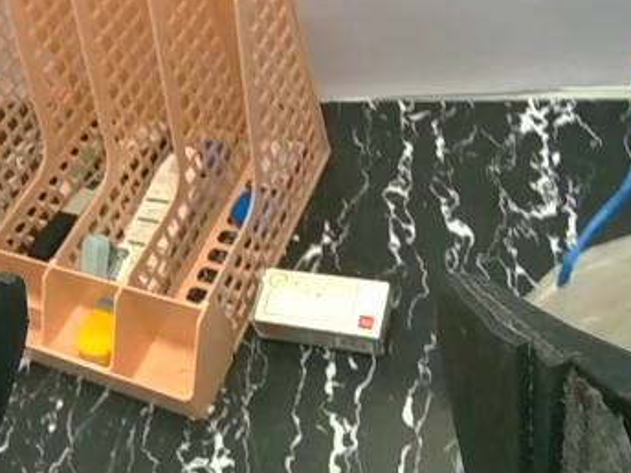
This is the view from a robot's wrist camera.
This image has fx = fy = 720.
Q1. Estimate depth: the spot at pixel (x=375, y=336).
[A] 351 mm
[B] 604 mm
A1. B

Q2. What's the range from the camera to the spot at pixel (x=466, y=389)?
[A] 131 mm
[B] 188 mm
[C] 271 mm
A2. A

Q3. How far is the spot at pixel (x=125, y=211) from me, looking through this camera?
[A] 721 mm
[B] 1088 mm
[C] 477 mm
A3. A

Q4. Based on this photo, what's the distance between the spot at pixel (x=503, y=30) and the spot at pixel (x=125, y=211)?
[A] 4250 mm
[B] 429 mm
[C] 922 mm
[D] 1979 mm
A4. B

Q5. how far away is the spot at pixel (x=362, y=231) from the spot at pixel (x=375, y=336)
[A] 50 mm
[B] 83 mm
[C] 30 mm
[D] 138 mm
A5. D

Q6. In three-dimensional space, how far apart are the spot at pixel (x=246, y=365) and the spot at pixel (x=466, y=389)?
[A] 528 mm
[B] 760 mm
A6. A

